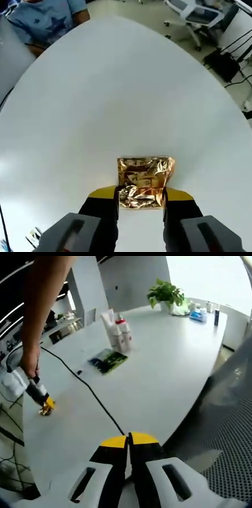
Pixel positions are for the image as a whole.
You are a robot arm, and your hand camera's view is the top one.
Compare the depth of the crinkled gold foil packet at (143,177) and the point at (178,98). Which is farther?
the point at (178,98)
depth of the point at (83,127)
14 cm
Determine whether the point at (111,134) or the point at (133,175) is closer to the camera.
the point at (133,175)
How far does the camera sit from the point at (158,54)?
14 cm
Any idea how far the point at (111,134) is from the crinkled gold foil packet at (143,177)?
6 cm
I need the actual distance from the point at (158,54) to the point at (178,98), not the on-screen one.
7 cm
Less than 21 cm from the camera: is that where the point at (67,188) is?
yep
